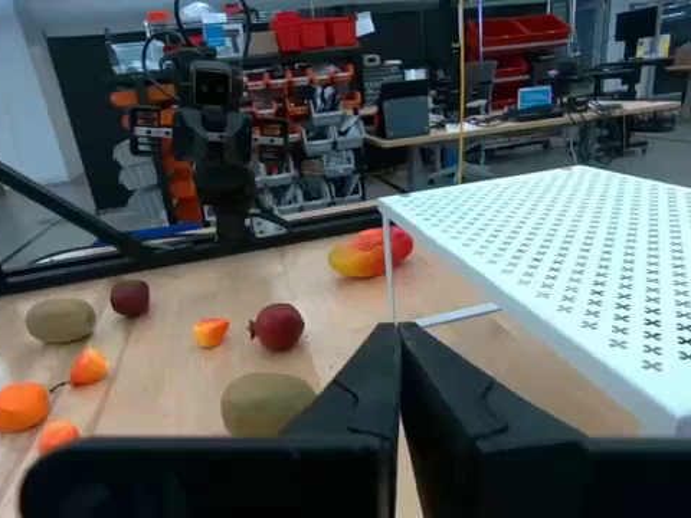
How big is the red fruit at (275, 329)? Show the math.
True size ≈ 4.6 cm
Endpoints: (262, 343), (296, 309)
Size in the image = √((296 - 262)² + (343 - 309)²) = 48 px
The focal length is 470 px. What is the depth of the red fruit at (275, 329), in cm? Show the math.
Depth = focal length · true size / size in the image = 470 · 4.6 / 48 = 45.0 cm
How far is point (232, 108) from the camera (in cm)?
57.0
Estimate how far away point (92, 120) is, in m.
3.730
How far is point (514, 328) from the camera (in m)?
0.456
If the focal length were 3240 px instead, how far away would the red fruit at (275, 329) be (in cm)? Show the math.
Depth = focal length · true size / size in the image = 3240 · 4.6 / 48 = 310.5 cm
